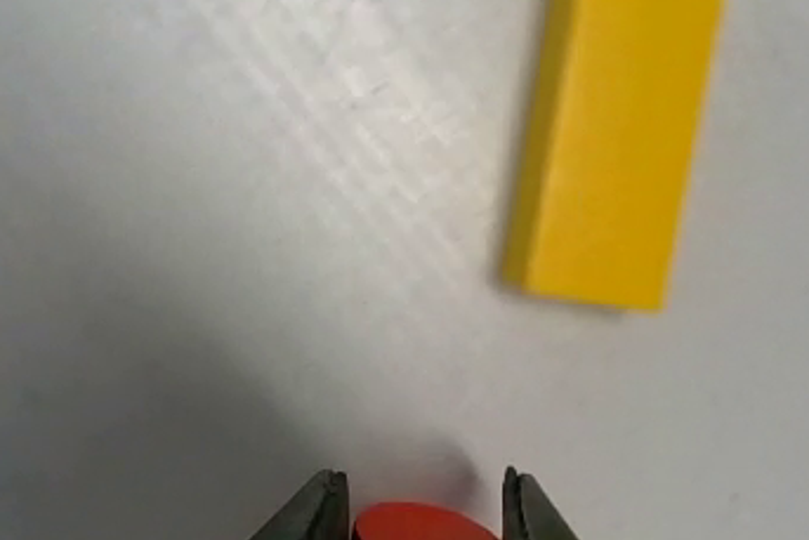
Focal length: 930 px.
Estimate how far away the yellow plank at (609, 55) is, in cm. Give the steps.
Real span ≈ 2.7 cm
Endpoints: (542, 43), (711, 74)
Apparent span = √((711 − 542)² + (74 − 43)²) = 172 px
Depth = focal length × real span ÷ apparent span = 930 × 2.7 ÷ 172 = 14.6 cm
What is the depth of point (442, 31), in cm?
14.6
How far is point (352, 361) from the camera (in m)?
0.154
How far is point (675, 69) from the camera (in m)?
0.145
